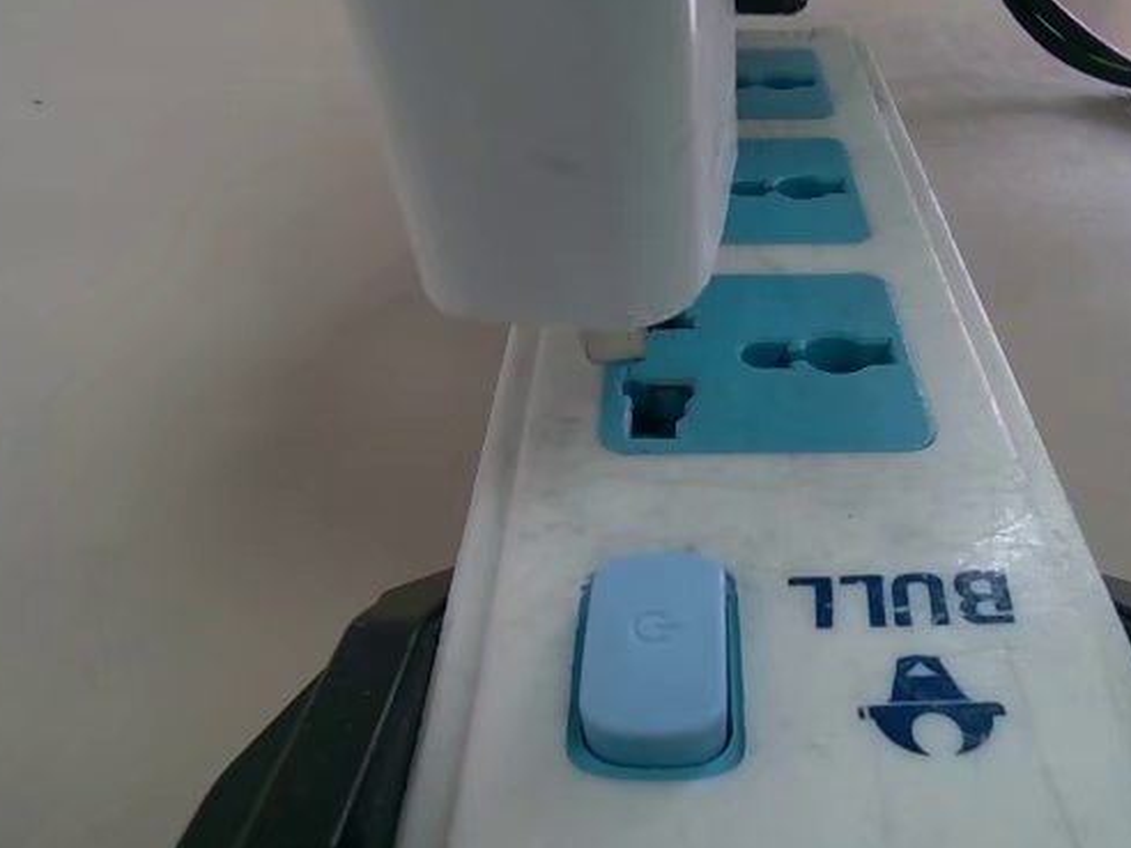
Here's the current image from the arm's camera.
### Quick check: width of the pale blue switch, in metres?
0.011

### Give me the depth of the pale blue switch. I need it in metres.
0.066

